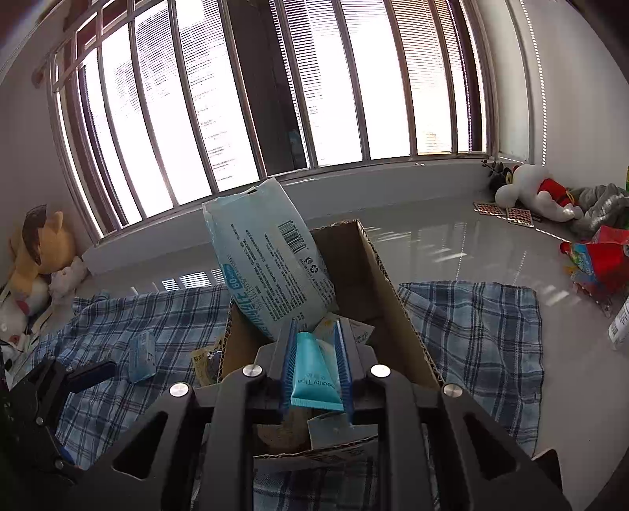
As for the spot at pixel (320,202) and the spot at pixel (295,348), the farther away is the spot at pixel (320,202).
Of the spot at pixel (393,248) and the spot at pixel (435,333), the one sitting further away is the spot at pixel (393,248).
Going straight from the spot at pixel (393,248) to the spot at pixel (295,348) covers 0.31 metres.
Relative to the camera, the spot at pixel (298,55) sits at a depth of 0.36 metres.
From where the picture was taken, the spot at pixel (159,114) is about 0.40 metres away.
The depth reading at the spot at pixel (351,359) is 0.09 metres.
